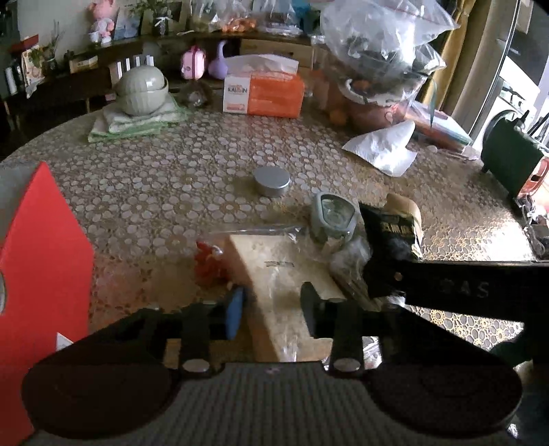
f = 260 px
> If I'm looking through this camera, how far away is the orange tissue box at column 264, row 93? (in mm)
371 mm
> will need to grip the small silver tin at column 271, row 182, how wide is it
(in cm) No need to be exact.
4 cm
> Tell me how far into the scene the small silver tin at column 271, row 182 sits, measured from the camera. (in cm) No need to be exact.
27 cm
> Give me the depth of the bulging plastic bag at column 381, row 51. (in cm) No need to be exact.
29 cm
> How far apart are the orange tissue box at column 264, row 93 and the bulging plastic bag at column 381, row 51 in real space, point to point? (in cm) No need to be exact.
20 cm
